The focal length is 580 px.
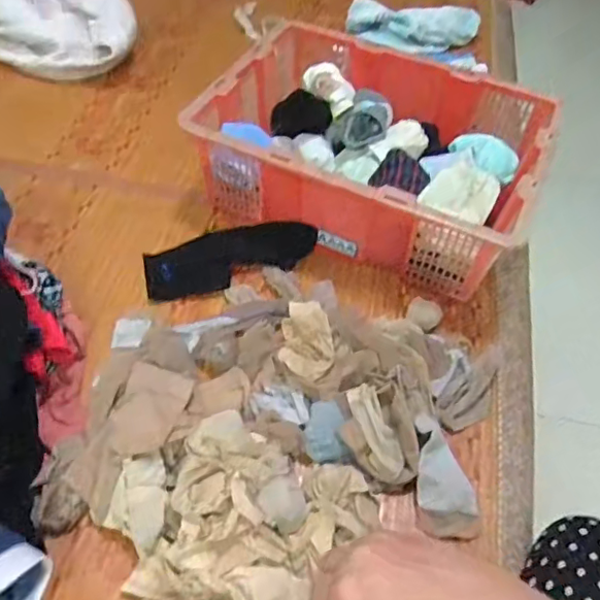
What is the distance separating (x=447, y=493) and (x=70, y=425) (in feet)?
1.38

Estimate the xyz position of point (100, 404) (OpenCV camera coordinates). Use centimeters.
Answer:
(-22.5, 11.8, 65.8)

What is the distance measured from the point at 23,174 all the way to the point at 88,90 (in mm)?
236

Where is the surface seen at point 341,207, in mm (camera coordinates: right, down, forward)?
(55, -121, 764)

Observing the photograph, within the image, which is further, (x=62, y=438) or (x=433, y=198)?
(x=433, y=198)

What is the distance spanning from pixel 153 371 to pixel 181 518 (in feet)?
0.54

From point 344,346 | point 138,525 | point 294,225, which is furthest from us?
point 294,225

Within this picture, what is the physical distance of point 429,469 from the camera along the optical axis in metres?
0.64

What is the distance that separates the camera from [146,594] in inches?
21.85

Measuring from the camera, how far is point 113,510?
22.73 inches

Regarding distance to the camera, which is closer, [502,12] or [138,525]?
[138,525]

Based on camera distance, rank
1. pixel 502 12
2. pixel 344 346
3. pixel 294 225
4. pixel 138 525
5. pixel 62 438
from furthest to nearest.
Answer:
pixel 502 12 > pixel 294 225 > pixel 344 346 > pixel 62 438 > pixel 138 525

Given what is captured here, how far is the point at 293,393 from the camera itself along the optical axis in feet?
2.22

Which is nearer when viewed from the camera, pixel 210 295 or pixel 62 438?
pixel 62 438

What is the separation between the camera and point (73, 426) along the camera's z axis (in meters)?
0.65

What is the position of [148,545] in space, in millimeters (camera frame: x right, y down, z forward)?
(-145, 236, 562)

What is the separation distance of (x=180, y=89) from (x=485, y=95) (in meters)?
0.52

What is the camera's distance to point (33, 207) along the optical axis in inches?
34.37

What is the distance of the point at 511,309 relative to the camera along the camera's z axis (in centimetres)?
80.0

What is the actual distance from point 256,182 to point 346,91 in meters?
0.24

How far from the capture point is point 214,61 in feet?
3.62

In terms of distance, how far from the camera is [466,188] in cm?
77.0

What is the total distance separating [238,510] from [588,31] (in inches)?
58.21
